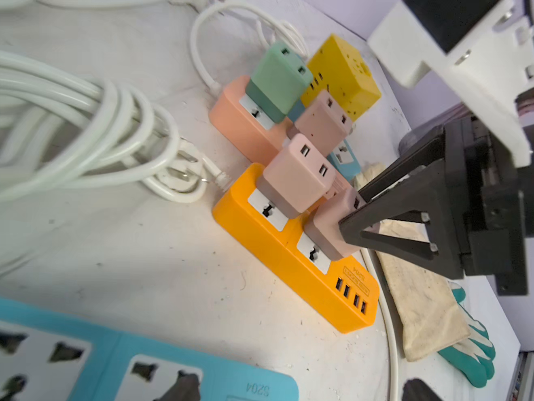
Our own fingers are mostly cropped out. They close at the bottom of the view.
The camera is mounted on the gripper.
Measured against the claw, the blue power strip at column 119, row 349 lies left.
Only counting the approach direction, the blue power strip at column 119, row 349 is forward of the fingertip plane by 1.0 in.
